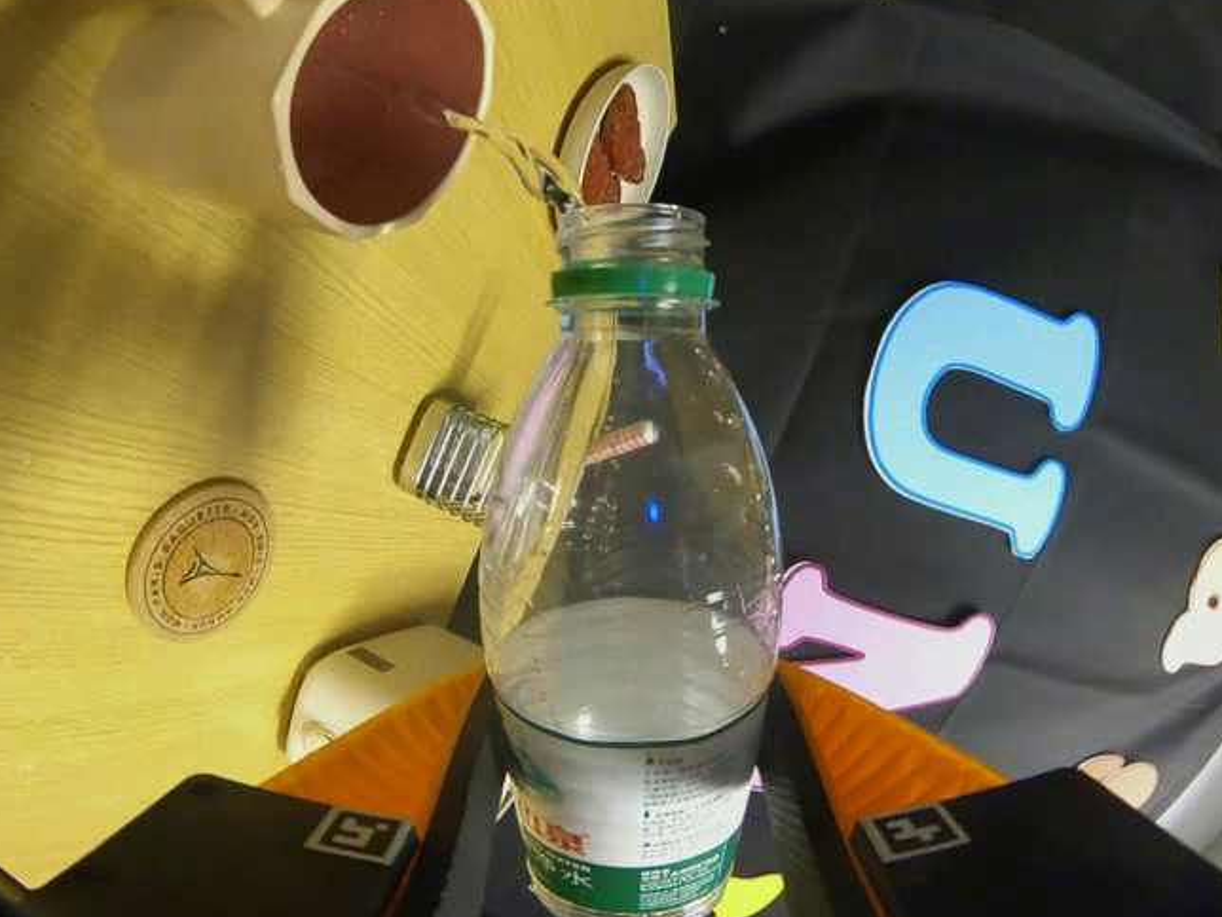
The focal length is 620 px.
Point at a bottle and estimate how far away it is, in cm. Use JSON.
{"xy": [634, 549], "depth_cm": 10.1}
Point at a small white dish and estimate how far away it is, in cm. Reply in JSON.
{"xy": [634, 74], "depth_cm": 47.8}
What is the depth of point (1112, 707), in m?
0.568
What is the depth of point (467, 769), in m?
0.090
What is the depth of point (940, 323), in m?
0.674
